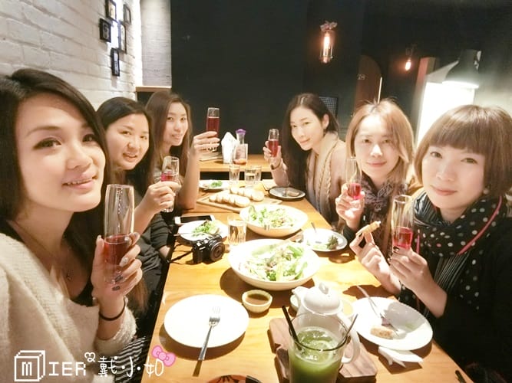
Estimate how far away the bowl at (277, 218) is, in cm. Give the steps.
Edges: (239, 215), (307, 219)
Real span ~ 28.0 cm
Apparent span = sqrt((307 - 239)**2 + (219 - 215)**2) = 68 px
Focal length ~ 310 px
Distance = focal length * real span / apparent span = 310 * 28.0 / 68 = 127.6 cm
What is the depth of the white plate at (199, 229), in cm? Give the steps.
Edges: (177, 233), (227, 228)
Real span ~ 19.8 cm
Apparent span = sqrt((227 - 177)**2 + (233 - 228)**2) = 50 px
Distance = focal length * real span / apparent span = 310 * 19.8 / 50 = 122.8 cm
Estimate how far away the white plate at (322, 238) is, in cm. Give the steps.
Edges: (302, 240), (347, 240)
Real span ~ 16.9 cm
Apparent span = 347 - 302 = 45 px
Distance = focal length * real span / apparent span = 310 * 16.9 / 45 = 116.4 cm
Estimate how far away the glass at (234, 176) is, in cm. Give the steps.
Edges: (235, 164), (233, 186)
Real span ~ 14.2 cm
Apparent span = sqrt((235 - 233)**2 + (186 - 164)**2) = 22 px
Distance = focal length * real span / apparent span = 310 * 14.2 / 22 = 200.1 cm
